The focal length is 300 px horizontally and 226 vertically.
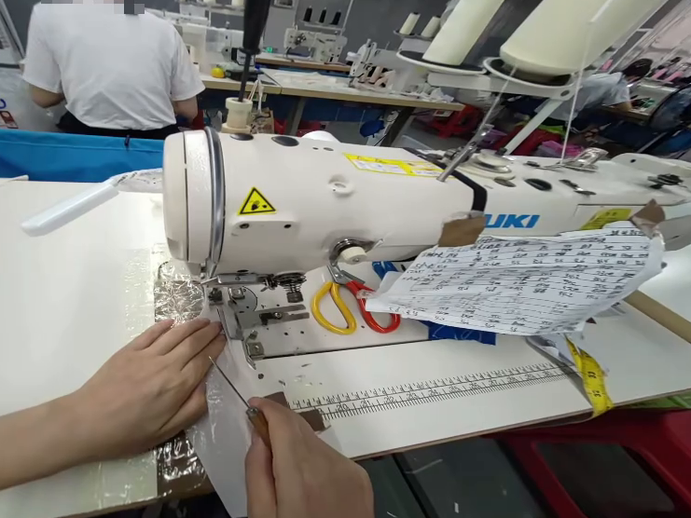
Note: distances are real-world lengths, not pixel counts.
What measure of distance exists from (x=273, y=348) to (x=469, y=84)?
0.555 metres

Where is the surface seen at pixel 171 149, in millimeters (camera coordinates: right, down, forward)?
(-91, -79, 138)

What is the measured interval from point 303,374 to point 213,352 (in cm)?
9.7

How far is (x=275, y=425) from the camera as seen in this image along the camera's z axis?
0.678ft

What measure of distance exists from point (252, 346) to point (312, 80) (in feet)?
5.685

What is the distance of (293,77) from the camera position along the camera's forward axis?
1.387m

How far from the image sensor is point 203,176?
0.138 meters

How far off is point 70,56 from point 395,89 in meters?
1.518

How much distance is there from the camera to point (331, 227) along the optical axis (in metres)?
0.186

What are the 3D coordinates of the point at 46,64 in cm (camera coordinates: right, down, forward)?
(-75.8, -68.7, 55.5)

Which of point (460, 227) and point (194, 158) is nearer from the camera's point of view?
point (194, 158)

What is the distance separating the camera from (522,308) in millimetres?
346

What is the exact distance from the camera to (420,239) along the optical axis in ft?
0.752

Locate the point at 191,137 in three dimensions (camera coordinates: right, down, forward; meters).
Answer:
(-0.082, -0.090, 0.144)

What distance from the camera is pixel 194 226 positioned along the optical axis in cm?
14.5

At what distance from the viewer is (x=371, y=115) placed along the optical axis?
1.845 metres

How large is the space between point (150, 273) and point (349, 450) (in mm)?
309

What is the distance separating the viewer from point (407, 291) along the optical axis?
29.9cm

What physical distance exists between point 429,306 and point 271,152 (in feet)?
0.834
